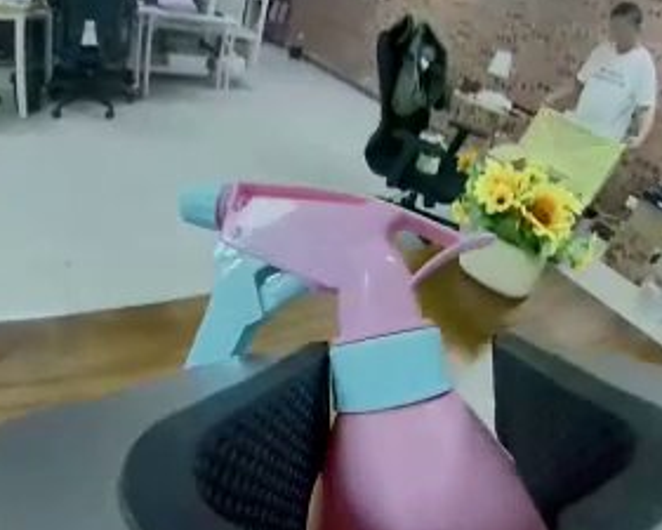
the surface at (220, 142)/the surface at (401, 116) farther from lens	The surface at (220, 142)
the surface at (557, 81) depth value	8 ft
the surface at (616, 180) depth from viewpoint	7 ft
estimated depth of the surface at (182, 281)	5 ft
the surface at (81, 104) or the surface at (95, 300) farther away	The surface at (81, 104)
